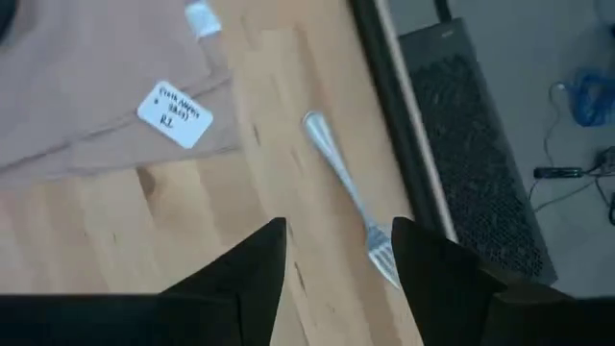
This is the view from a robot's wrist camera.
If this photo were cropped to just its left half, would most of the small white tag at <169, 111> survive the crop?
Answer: yes
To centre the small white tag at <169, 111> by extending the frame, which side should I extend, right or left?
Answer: left
